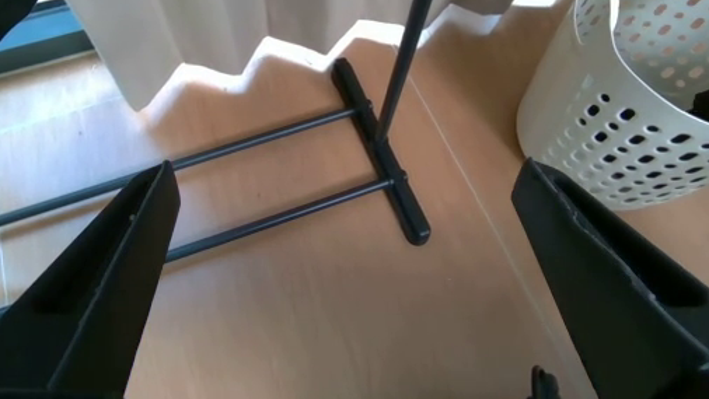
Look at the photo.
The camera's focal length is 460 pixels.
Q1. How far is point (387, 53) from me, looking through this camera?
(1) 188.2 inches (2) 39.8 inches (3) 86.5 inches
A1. 2

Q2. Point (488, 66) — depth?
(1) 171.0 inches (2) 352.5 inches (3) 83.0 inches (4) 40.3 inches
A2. 4

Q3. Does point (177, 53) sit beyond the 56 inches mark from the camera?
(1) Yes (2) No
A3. 2

